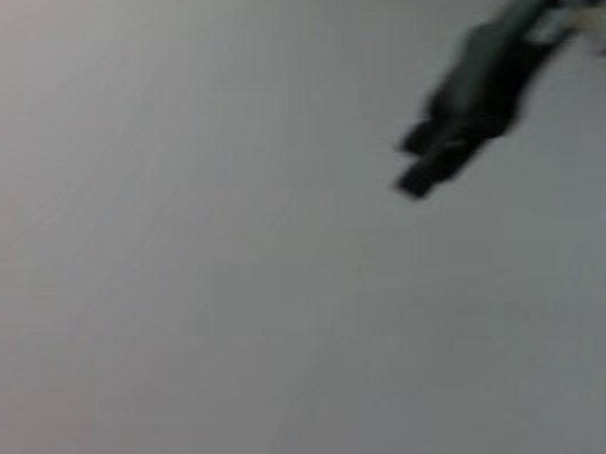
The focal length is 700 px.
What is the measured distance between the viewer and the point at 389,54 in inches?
27.69

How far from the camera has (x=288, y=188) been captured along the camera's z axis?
602mm

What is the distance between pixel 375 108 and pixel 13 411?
0.402 m

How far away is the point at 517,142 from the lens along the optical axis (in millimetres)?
650

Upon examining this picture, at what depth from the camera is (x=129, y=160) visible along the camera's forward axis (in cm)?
60.7

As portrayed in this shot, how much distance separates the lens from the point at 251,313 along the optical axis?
1.737 ft

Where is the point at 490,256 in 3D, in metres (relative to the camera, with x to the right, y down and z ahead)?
(0.151, 0.024, 0.576)

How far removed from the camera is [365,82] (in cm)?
68.1

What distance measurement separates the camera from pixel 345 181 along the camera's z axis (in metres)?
0.610

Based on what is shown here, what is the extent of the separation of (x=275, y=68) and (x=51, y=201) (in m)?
0.249

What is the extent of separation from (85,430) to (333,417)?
168 millimetres

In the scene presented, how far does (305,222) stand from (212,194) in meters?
0.084

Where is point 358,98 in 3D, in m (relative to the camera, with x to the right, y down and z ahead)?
(0.052, -0.121, 0.668)

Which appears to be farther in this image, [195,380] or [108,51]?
[108,51]

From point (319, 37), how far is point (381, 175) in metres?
0.181

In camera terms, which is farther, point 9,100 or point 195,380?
point 9,100

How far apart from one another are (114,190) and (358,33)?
0.300 meters

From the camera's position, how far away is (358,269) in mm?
560

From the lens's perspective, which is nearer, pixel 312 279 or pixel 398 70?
pixel 312 279

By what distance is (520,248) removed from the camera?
22.95 inches

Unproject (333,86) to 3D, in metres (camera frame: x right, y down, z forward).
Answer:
(0.029, -0.133, 0.674)
